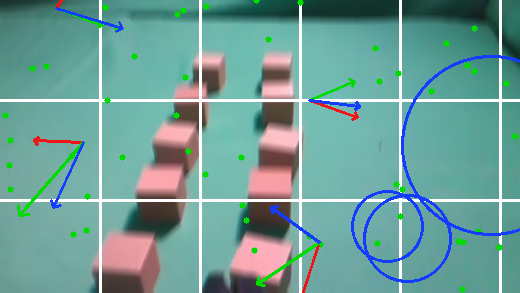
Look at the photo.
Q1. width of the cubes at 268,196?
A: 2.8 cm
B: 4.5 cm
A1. A

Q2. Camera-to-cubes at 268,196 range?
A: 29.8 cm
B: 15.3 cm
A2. A

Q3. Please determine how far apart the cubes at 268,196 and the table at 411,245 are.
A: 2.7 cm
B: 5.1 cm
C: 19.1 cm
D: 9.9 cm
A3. D

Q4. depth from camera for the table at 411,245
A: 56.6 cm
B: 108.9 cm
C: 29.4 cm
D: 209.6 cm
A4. C

